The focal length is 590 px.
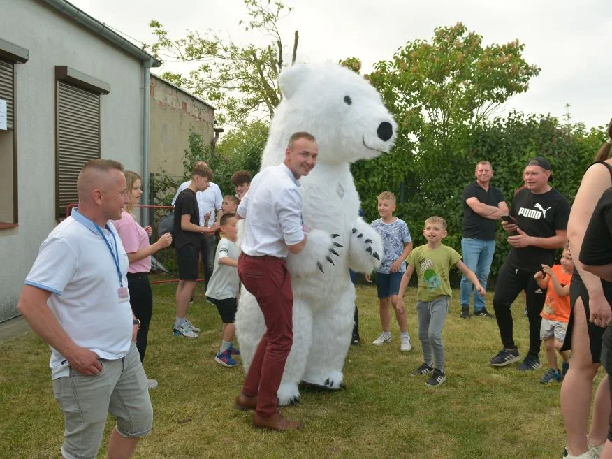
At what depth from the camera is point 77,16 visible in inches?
298

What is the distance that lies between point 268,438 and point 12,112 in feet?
15.9

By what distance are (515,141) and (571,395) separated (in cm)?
655

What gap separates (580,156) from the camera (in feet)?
29.5

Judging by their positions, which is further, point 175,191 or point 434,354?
point 175,191

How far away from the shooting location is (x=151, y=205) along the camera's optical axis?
33.8ft

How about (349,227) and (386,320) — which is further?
(386,320)

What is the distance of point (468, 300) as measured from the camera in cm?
720

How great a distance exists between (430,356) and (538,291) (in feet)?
3.32

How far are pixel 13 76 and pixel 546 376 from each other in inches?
241

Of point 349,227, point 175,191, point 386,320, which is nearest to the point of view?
point 349,227

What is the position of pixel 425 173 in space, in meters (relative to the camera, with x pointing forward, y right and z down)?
(9.25, 1.88, -0.88)

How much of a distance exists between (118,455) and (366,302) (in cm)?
555

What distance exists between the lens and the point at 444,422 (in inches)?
153

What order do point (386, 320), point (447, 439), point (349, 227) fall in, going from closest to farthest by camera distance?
point (447, 439), point (349, 227), point (386, 320)

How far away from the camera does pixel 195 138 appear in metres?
10.6

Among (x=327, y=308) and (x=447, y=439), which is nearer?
(x=447, y=439)

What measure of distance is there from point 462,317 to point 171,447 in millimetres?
4616

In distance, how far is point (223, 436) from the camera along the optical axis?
3567 mm

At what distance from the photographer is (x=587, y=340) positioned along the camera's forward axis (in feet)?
9.75

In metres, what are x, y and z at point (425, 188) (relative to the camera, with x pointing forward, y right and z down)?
(9.25, 1.88, -0.64)

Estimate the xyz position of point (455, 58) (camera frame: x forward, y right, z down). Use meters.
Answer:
(9.45, 2.39, -2.74)

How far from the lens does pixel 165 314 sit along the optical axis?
684cm
